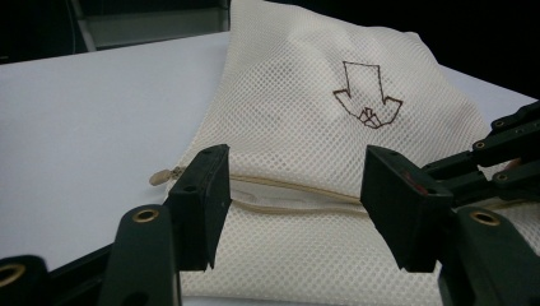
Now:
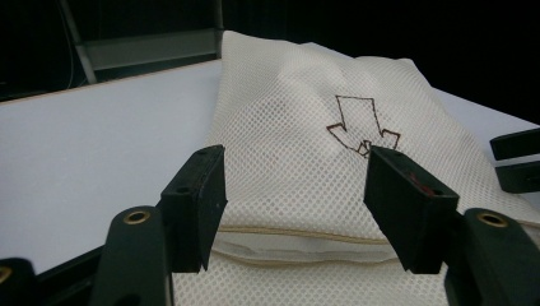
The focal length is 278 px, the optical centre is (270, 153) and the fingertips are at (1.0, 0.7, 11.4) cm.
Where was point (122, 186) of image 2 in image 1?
[131, 140]
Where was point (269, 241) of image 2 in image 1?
[273, 191]
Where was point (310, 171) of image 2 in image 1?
[315, 132]
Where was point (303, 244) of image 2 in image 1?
[305, 196]
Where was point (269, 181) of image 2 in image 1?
[276, 139]
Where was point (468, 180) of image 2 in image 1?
[464, 146]
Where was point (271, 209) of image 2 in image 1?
[279, 164]
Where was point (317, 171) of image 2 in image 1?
[322, 133]
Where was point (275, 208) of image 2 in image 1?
[282, 163]
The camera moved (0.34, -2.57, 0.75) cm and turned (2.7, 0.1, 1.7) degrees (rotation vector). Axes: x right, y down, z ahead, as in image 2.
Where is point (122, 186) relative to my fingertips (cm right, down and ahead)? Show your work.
Match in image 1: (131, 140)
Lens distortion: small
With the camera's turn undone = (131, 140) rotated by (-2.7, -0.1, -1.7) degrees = (130, 157)
Shift in y = 157 - 186 = -29 px
Pixels from centre = 157 - 153 = 4 px
Depth = (focal length * move down - pixels from centre * move ahead) / shift = (278 * (-2.57) - 4 * 0.75) / (-29) = (-714.46 - 3) / (-29) = -717.46 / (-29) = 24.7 cm
Right of the camera = (x - centre x) * depth / focal length = (122 - 270) * 24.7 / 278 = -13.1 cm
Down from the camera = (y - centre y) * depth / focal length = (186 - 153) * 24.7 / 278 = 2.9 cm
Offset = (right, down, depth) - fingertips = (-13.1, 2.9, 24.7) - (1.0, 0.7, 11.4) = (-14.1, 2.2, 13.3) cm
Between the fingers? no
